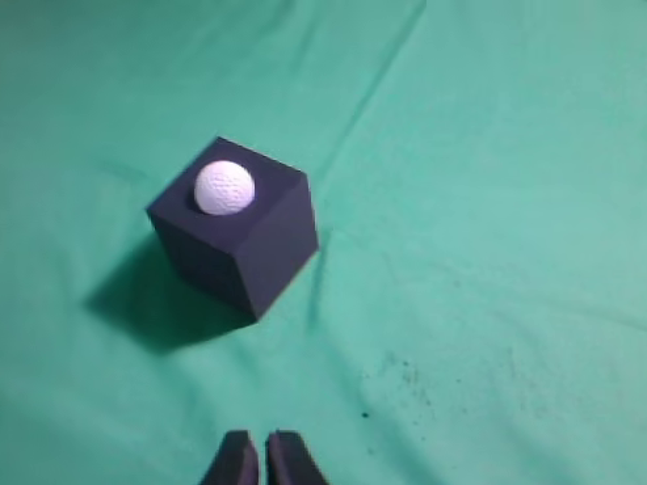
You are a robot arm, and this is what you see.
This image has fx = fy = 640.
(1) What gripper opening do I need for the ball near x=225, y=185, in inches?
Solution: Best guess: 1.6 inches.
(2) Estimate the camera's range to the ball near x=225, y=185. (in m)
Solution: Its depth is about 0.423 metres.
